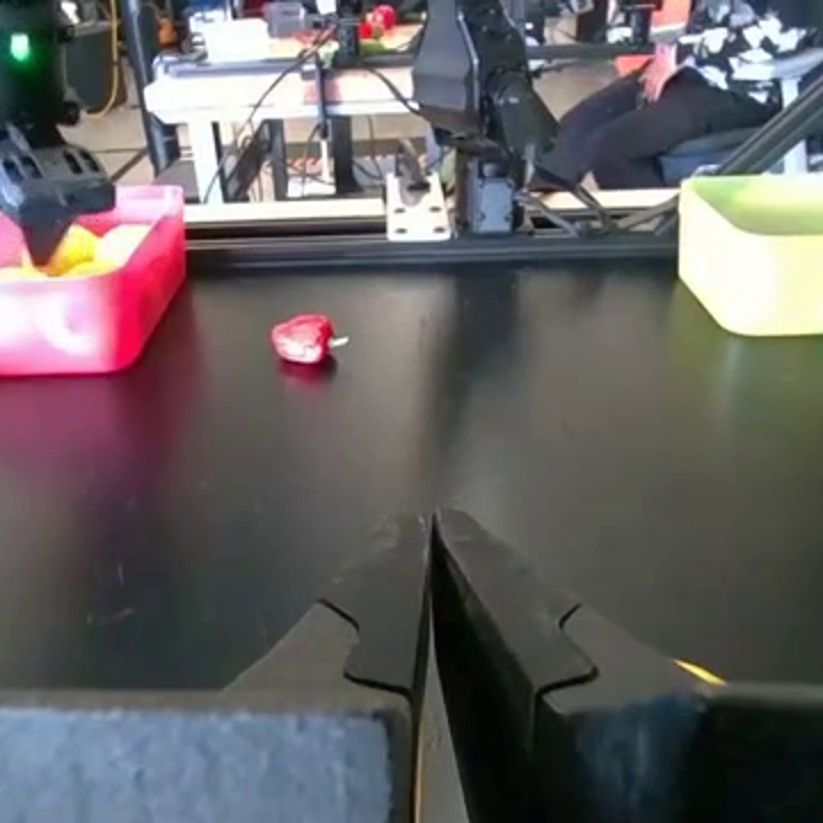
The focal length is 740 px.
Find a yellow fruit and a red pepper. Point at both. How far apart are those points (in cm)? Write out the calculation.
Yellow fruit: pixel (83, 252), depth ≈ 52.4 cm
Red pepper: pixel (302, 334), depth ≈ 45.4 cm
Difference across the image ≈ 17.5 cm
Depth difference = 52.4 − 45.4 = 7.0 cm
Distance = √(difference across the image² + depth difference²) = √(17.5² + 7.0²) = 18.8 cm
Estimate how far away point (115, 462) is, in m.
0.383
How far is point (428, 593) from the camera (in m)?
0.079
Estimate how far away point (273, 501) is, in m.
0.349
